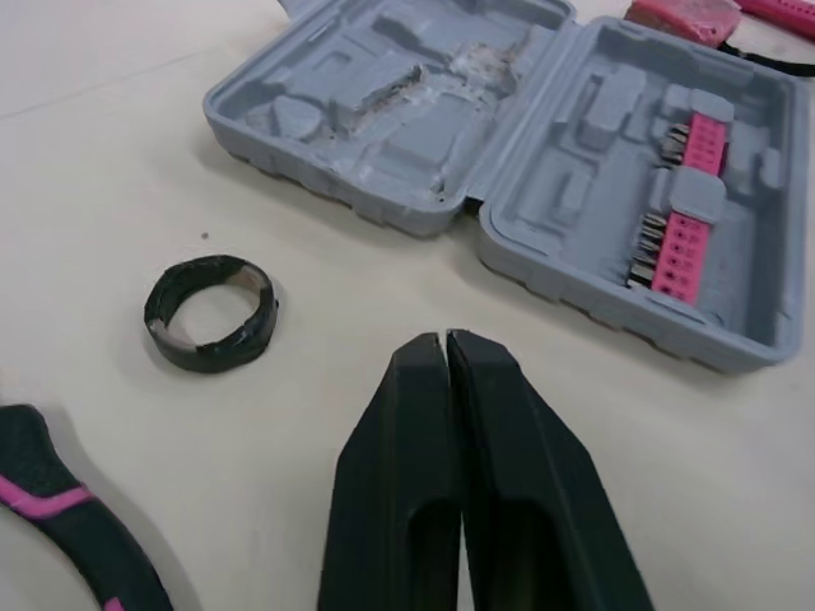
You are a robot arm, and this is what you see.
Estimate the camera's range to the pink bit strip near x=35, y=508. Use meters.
0.13 meters
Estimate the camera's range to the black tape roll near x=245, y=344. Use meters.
0.17 meters
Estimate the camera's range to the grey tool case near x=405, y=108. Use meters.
0.25 meters
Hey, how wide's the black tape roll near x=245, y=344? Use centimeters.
4 centimeters
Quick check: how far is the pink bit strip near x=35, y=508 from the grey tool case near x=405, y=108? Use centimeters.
22 centimeters
